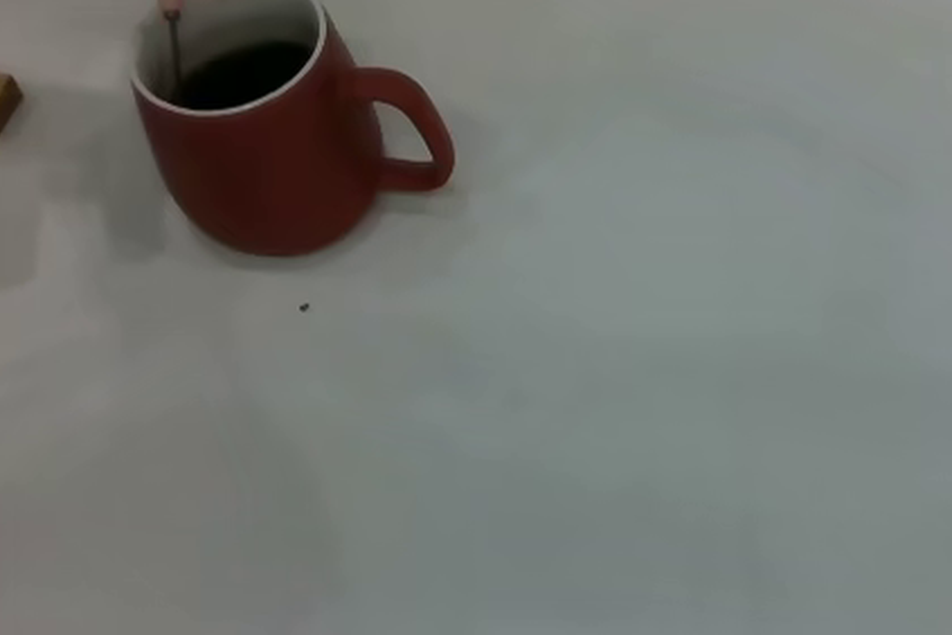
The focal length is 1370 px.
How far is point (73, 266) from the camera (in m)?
0.610
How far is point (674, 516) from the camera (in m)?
0.536
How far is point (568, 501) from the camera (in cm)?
54.1
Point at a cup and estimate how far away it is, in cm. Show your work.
Position in the image: (250, 140)
Edges: (158, 170), (356, 63)
Span in pixels = √((356 − 158)² + (170 − 63)²) = 225 px
Real span ≈ 9.3 cm
Distance from the camera = focal length × real span ÷ span in pixels = 1370 × 9.3 ÷ 225 = 56.6 cm
